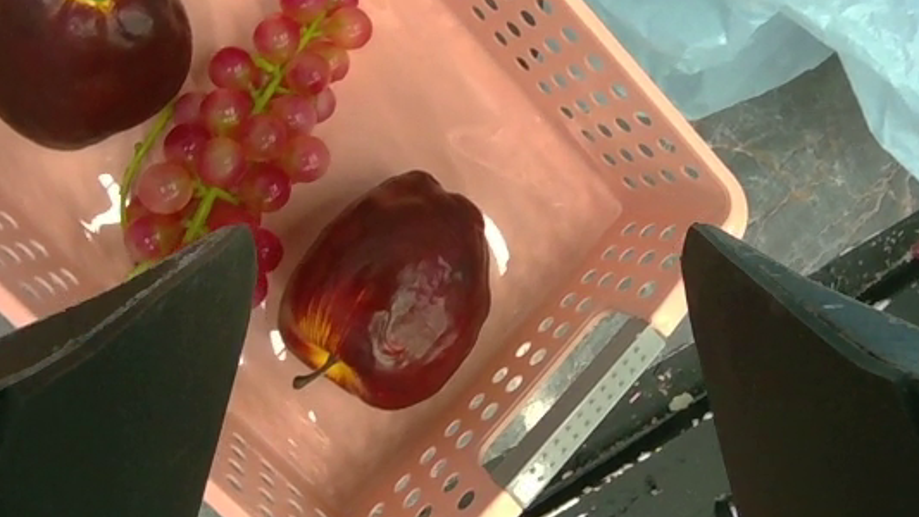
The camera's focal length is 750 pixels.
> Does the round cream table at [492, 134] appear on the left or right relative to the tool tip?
can't see any round cream table
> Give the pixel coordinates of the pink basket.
[562, 107]
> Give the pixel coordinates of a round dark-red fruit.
[75, 33]
